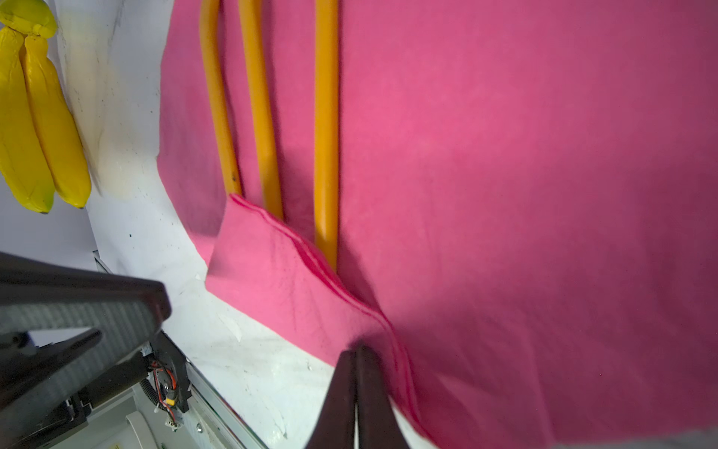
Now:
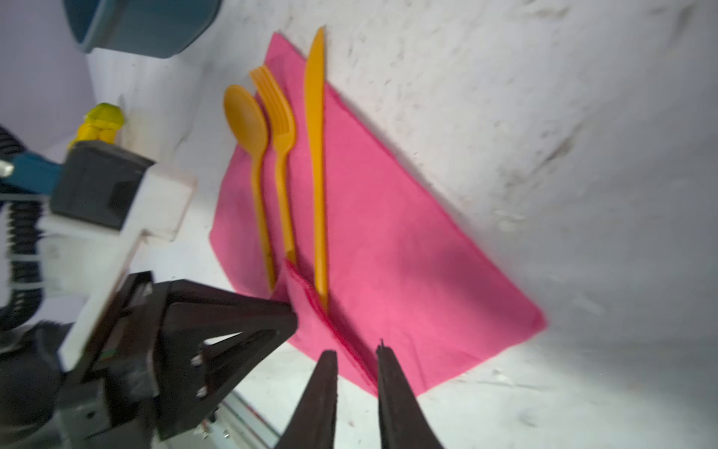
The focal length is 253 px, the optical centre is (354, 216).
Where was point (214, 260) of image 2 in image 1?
[167, 201]
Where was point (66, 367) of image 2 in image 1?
out of view
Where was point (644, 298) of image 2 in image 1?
out of view
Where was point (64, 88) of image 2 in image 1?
out of view
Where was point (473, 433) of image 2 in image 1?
out of view
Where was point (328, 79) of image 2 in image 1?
out of view
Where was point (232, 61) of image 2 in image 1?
out of view
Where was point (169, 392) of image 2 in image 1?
out of view
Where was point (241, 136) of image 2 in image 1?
out of view
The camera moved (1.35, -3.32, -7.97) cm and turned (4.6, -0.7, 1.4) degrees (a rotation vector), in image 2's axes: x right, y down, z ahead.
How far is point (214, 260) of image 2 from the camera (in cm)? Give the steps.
Same point in image 1: (167, 201)
Lens distortion: small
With the camera's turn undone = (167, 201) rotated by (-4.6, 0.7, -1.4) degrees = (172, 226)
Shift in x = 172 − 214 = -42 px
Pixels from centre = 172 − 354 = -182 px
Depth = (focal length × move right − pixels from centre × move ahead) / shift = (253 × 1.35 − (-182) × (-7.97)) / (-42) = (341.55 − 1450.54) / (-42) = -1108.99 / (-42) = 26.4 cm
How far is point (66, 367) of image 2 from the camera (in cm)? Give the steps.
Same point in image 1: out of view, so can't triangulate
Depth ≈ 10.9 cm
